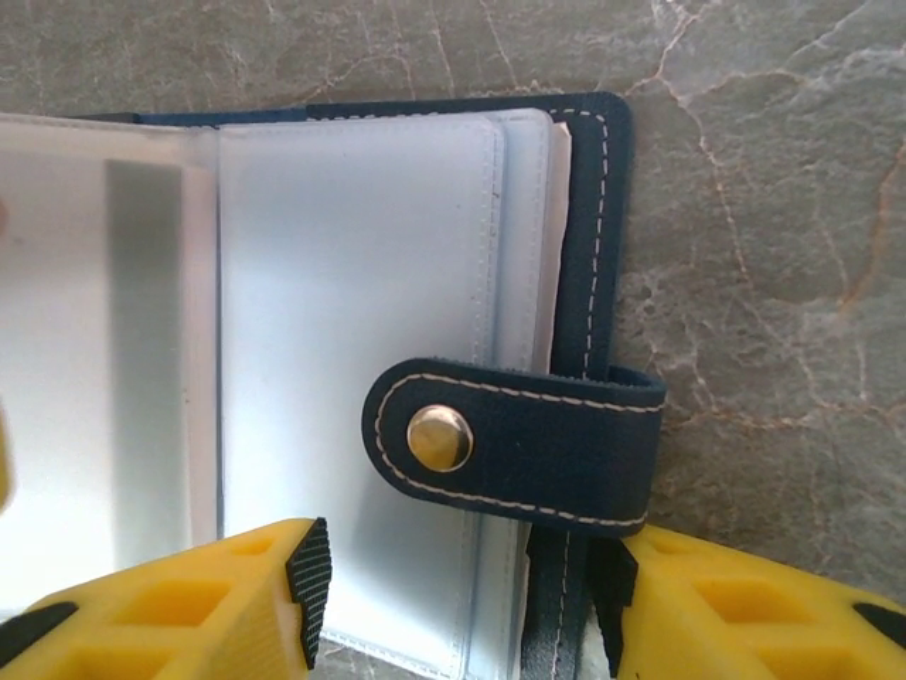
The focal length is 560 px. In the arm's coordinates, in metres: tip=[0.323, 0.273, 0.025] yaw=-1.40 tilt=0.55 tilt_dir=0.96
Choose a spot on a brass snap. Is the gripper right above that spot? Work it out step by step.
Brass snap: at (439, 432)
Where the gripper would land: (463, 541)
Gap right in the image: about 0.002 m
Gap up in the image: about 0.022 m
Image right, in the arm's axes = (cos(yaw), sin(yaw)) = (cos(-1.40), sin(-1.40)) = (0.170, -0.985)
Image up, in the arm's axes = (-sin(yaw), cos(yaw)) = (0.985, 0.170)
Move = gap right * image right + gap up * image up = 0.002 * (0.170, -0.985) + 0.022 * (0.985, 0.170) = (0.022, 0.002) m
Goal = tip + move = (0.323, 0.273) + (0.022, 0.002) = (0.345, 0.275) m
Length of the move = sqrt(0.022^2 + 0.002^2) = 0.022 m
Lined up (within 0.02 m)? 0.022 >= 0.02, so no
